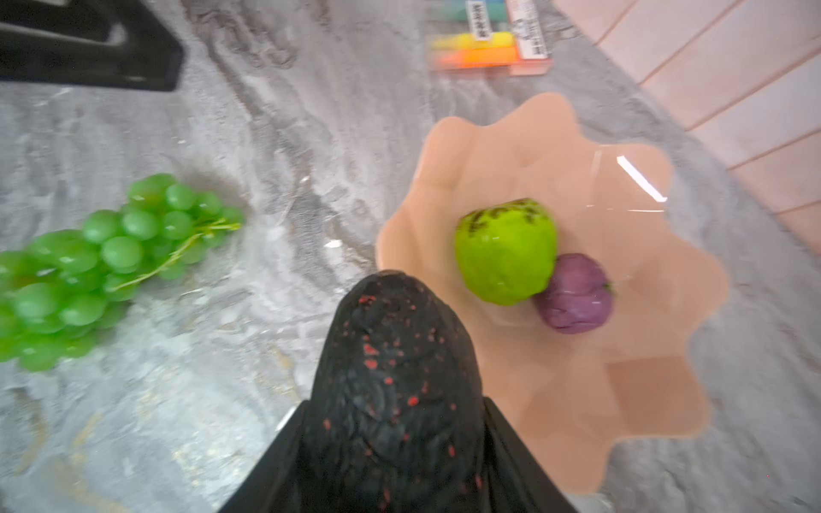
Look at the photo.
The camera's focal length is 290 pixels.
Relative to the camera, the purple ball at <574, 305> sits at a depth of 210 mm.
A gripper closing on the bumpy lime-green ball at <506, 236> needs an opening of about 70 mm.
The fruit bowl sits 216 mm from the camera.
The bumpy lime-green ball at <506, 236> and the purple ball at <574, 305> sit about 77 mm from each other.
